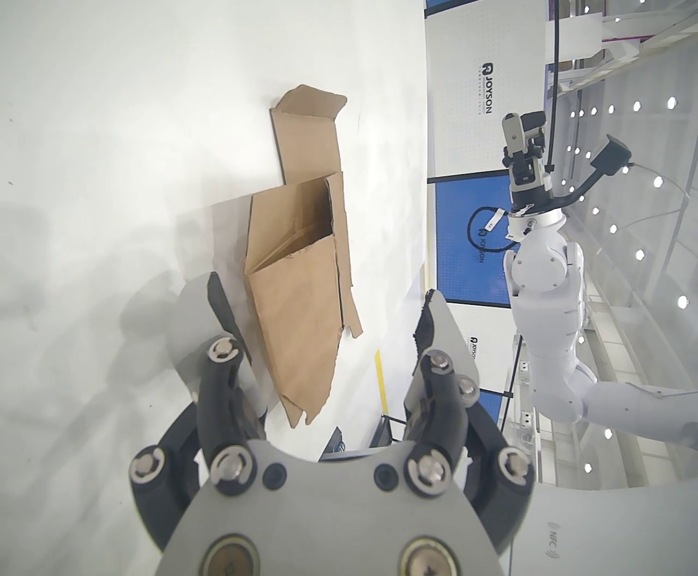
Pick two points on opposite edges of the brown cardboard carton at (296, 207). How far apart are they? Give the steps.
Physical size ≈ 22.8 cm
Edges: (288, 92), (311, 420)
Apparent size = √((311 − 288)² + (420 − 92)²) = 329 px
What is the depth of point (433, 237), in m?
3.016
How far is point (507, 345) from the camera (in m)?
3.168
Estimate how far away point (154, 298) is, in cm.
11.6
